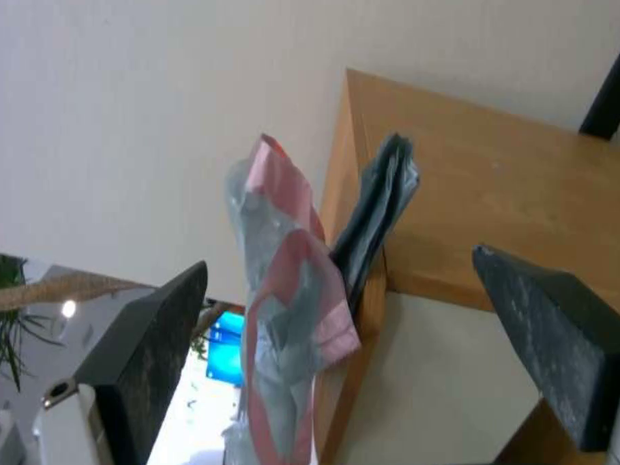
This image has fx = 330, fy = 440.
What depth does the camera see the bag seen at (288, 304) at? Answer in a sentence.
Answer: I'd say 20.8 centimeters.
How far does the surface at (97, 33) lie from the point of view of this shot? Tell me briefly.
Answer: Somewhere near 49.2 centimeters.
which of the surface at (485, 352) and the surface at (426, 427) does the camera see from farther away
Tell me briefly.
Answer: The surface at (426, 427).
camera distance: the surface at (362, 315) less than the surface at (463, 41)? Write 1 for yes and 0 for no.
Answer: 1
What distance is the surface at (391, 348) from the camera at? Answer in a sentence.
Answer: It's 24.3 centimeters away.
